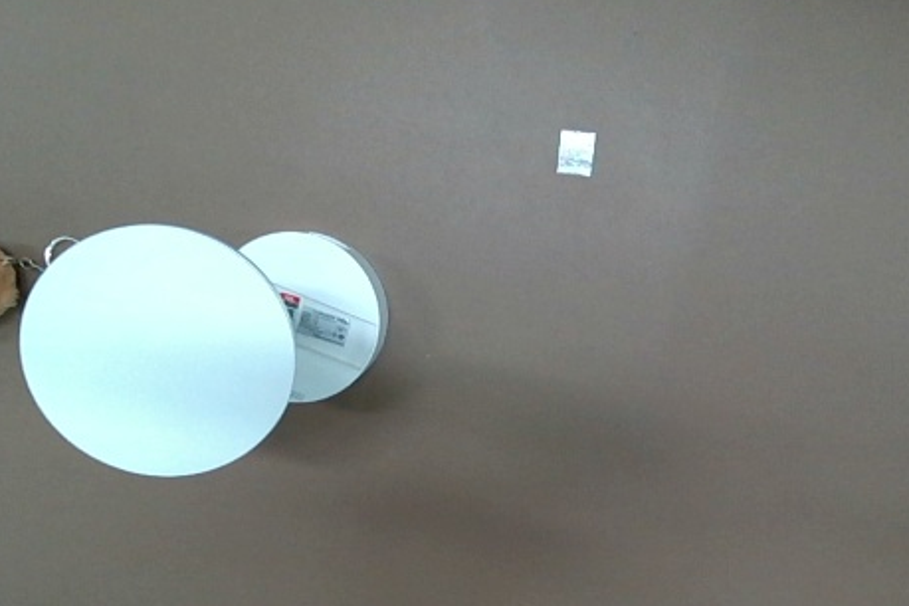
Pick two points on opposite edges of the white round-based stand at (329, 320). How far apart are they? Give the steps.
True span: about 10.7 cm
Opposite edges: (300, 233), (350, 383)
Span in the image = sqrt((350 - 300)^2 + (383 - 233)^2) = 158 px
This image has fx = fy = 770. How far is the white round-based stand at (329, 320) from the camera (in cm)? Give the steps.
Distance from the camera = focal length * true span / span in the image = 770 * 10.7 / 158 = 52.1 cm
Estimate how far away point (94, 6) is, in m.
0.515
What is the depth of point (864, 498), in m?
0.577
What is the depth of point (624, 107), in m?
0.524
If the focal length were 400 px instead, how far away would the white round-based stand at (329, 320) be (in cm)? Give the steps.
Distance from the camera = focal length * true span / span in the image = 400 * 10.7 / 158 = 27.1 cm
